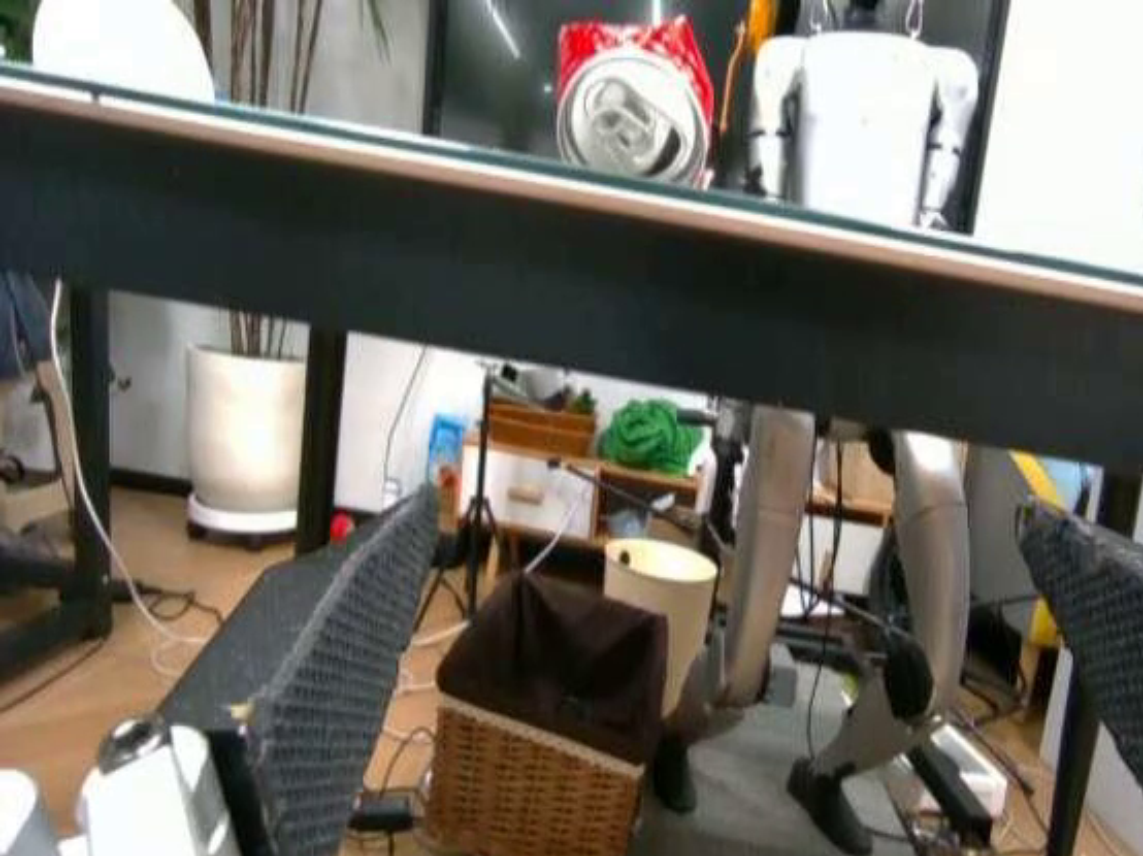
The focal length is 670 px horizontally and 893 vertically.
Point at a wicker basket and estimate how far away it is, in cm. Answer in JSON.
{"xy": [539, 805], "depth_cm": 95.5}
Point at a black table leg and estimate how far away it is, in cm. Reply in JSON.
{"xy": [322, 403], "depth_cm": 90.6}
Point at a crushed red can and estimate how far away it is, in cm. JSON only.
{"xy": [634, 91], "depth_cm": 22.6}
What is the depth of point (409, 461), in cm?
258.9
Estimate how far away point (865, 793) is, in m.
1.347
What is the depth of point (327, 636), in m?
0.081
